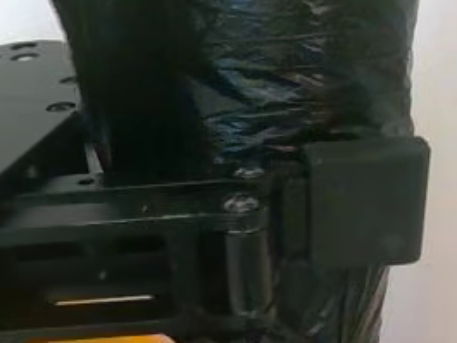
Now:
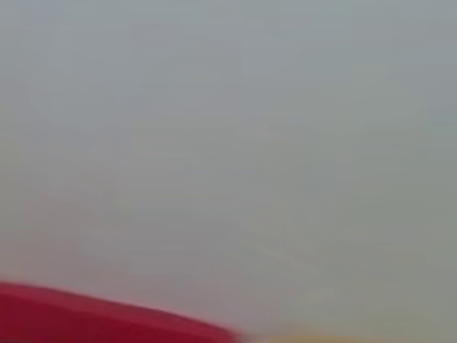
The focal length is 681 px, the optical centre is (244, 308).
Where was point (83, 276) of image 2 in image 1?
out of view
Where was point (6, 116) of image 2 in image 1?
hidden
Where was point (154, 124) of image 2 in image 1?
out of view
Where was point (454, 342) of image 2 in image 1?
out of view
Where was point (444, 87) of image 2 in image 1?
out of view
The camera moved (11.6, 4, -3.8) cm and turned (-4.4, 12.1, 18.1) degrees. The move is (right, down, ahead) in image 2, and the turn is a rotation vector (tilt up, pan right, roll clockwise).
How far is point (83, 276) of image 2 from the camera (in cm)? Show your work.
In image 1: out of view, so can't triangulate
Estimated depth ≈ 40.5 cm
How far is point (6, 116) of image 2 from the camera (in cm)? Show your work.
In image 1: hidden, so can't triangulate
Estimated depth ≈ 35.3 cm
